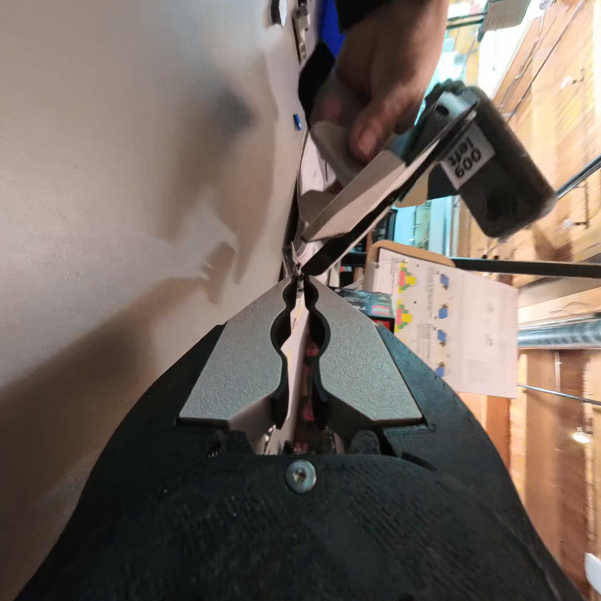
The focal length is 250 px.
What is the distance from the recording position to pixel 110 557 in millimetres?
40

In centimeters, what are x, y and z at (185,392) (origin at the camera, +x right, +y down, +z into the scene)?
(-3.2, 2.5, 7.0)

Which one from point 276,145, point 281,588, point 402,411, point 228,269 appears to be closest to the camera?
point 281,588

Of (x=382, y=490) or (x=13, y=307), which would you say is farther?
(x=13, y=307)

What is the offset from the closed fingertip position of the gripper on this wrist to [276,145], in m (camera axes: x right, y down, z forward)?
(-0.023, -0.132, 0.086)

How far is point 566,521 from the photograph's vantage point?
3.082 metres

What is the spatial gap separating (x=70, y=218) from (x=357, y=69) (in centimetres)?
19.3

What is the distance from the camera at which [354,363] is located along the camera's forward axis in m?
0.079

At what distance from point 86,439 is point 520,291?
4791 mm

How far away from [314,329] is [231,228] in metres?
0.108

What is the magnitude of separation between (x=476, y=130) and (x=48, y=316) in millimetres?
261

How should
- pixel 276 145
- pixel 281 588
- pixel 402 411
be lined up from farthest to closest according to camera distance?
pixel 276 145, pixel 402 411, pixel 281 588

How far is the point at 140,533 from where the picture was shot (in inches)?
1.67

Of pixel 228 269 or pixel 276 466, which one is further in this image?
pixel 228 269

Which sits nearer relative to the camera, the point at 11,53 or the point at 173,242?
the point at 11,53

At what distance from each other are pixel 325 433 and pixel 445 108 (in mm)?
408

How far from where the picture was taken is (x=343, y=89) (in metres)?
0.175

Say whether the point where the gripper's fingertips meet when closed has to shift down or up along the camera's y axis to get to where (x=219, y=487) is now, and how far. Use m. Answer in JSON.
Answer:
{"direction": "down", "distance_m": 0.050}

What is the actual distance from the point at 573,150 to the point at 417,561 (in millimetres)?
5589

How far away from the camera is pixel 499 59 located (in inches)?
173.62

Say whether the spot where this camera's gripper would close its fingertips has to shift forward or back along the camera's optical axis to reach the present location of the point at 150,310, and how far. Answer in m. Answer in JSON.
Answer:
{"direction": "back", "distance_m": 0.034}

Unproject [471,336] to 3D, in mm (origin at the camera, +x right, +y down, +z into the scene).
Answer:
(404, 85, 595)

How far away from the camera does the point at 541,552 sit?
1.72 inches

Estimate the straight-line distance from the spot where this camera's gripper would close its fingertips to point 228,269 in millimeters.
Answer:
58

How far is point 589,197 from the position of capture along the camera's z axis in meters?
3.259

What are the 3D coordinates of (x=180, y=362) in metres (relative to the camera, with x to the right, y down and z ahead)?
(-0.038, 0.019, 0.079)

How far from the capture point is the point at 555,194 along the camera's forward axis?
0.541ft
